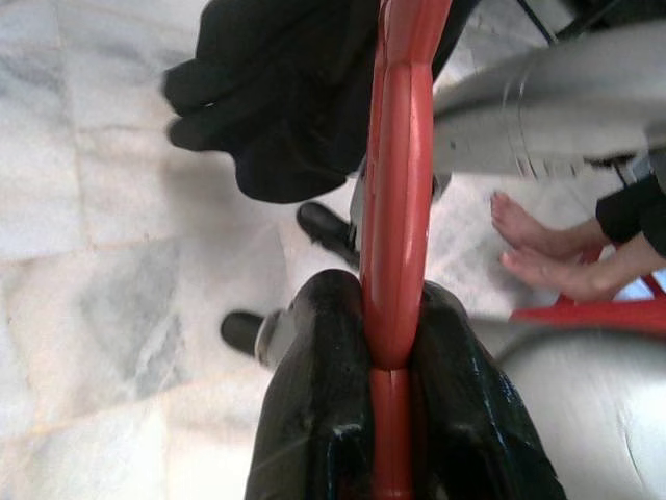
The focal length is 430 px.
Estimate the distance that separates the spot at pixel (36,90) and the spot at pixel (515,92). (in centimeters)
approx. 75.7 cm
farther from camera: the spot at pixel (435,325) or the spot at pixel (36,90)?
the spot at pixel (36,90)
Distance from camera to the spot at pixel (77,35): does it exceed 100 cm? Yes or no?
no
Along the optical axis, what's the offset from the spot at pixel (529,424) to the spot at pixel (515,92), in centimeters?
approx. 23.0 cm
Say which is more distant from the camera: the spot at pixel (447,330) or the spot at pixel (141,99).
the spot at pixel (141,99)
Say how far the spot at pixel (447,330) is from the spot at pixel (435,325). (in centimeters)
approx. 0.2 cm
